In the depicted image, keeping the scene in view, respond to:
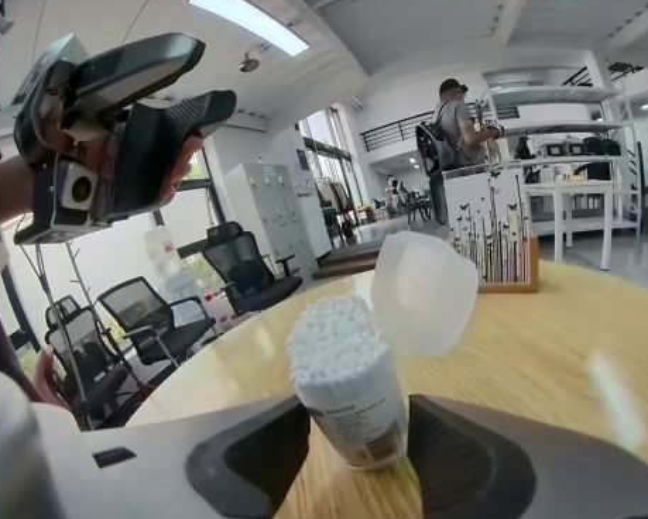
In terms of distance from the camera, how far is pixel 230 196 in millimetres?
2890

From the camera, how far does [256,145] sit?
3.492 m

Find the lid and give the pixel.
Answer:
(425, 291)

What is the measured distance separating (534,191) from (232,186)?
3502mm

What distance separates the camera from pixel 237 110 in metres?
3.069

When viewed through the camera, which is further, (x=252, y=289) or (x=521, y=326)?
(x=252, y=289)

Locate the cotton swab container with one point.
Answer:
(349, 389)

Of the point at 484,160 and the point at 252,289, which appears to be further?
the point at 252,289

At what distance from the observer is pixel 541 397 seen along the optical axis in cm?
6.9

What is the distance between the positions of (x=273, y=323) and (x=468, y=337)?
0.267 metres

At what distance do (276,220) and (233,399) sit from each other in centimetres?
297.4

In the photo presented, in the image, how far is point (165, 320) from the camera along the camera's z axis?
61.06 inches

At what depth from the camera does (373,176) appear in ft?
16.820

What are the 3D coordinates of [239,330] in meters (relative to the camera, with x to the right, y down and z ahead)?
(-0.144, 0.114, 0.335)

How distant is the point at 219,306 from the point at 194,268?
0.952 meters

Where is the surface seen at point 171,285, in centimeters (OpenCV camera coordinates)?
(-140.3, 19.7, 178.1)

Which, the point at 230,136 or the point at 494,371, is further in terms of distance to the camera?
the point at 230,136

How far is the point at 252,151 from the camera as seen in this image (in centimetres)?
339.4

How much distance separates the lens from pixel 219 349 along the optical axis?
0.291 meters
